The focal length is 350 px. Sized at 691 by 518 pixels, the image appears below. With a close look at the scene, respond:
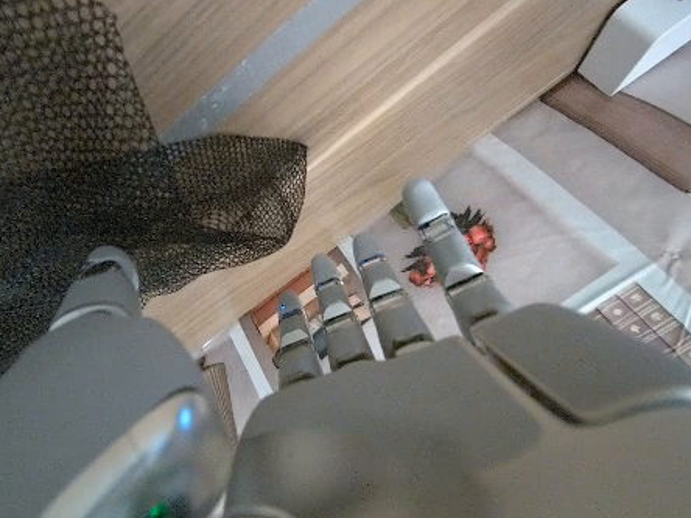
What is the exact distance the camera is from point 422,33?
0.231m

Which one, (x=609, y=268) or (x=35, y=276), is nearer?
(x=35, y=276)

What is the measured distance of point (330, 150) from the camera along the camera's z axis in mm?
264

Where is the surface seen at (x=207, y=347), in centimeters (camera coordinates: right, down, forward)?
(-17.9, 10.5, 41.8)

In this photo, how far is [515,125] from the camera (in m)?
0.430

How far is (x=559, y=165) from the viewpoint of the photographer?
1.304ft

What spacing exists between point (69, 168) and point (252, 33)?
99 mm

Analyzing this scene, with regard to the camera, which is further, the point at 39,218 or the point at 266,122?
the point at 266,122

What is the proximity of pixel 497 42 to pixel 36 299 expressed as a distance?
34.9 cm

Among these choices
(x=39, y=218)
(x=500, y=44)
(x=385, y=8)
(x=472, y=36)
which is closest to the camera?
(x=39, y=218)

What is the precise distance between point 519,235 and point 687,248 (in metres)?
0.119

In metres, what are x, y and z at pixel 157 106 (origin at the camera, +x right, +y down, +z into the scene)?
(-0.087, -0.065, 0.149)

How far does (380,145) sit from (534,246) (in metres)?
0.186

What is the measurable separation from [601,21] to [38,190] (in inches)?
18.54

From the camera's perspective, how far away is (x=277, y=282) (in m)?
0.402

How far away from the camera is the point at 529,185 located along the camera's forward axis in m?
0.398

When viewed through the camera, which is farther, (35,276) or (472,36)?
(472,36)

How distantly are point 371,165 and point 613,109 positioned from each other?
0.264 m

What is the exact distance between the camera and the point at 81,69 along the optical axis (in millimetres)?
113

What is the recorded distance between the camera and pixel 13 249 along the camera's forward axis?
0.134m

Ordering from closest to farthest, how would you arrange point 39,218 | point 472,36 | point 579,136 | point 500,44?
point 39,218 < point 472,36 < point 500,44 < point 579,136

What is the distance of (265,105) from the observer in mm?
191

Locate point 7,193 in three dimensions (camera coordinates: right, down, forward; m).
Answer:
(-0.142, -0.026, 0.123)
